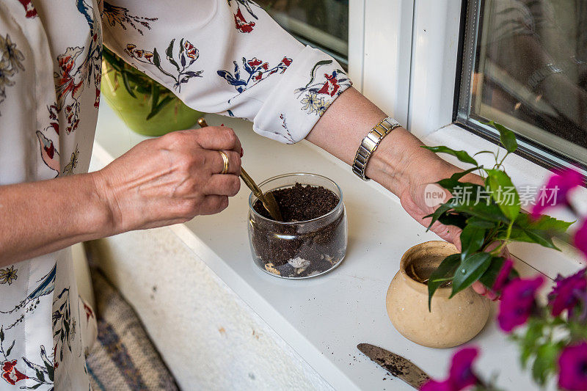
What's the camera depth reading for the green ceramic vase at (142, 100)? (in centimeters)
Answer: Estimated at 133.8 cm.
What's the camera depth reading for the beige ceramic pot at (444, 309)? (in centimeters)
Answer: Estimated at 90.6 cm.
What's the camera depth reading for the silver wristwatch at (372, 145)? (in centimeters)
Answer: Estimated at 101.3 cm.
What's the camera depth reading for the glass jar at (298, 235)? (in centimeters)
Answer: Estimated at 101.9 cm.
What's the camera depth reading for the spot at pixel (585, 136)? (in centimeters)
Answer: Estimated at 98.2 cm.
